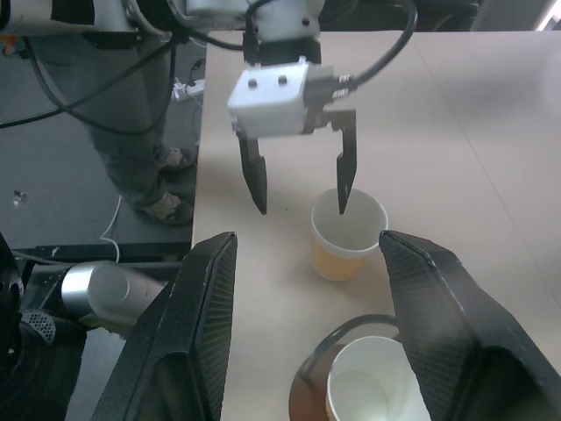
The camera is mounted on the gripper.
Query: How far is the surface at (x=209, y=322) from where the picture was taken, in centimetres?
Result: ~6.7 centimetres
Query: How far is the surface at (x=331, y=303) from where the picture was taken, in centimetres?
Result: ~35.5 centimetres
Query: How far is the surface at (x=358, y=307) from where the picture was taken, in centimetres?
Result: ~35.3 centimetres
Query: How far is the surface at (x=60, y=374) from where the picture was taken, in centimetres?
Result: ~36.5 centimetres
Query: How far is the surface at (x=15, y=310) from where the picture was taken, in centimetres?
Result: ~32.8 centimetres
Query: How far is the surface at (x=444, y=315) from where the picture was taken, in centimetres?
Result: ~6.7 centimetres
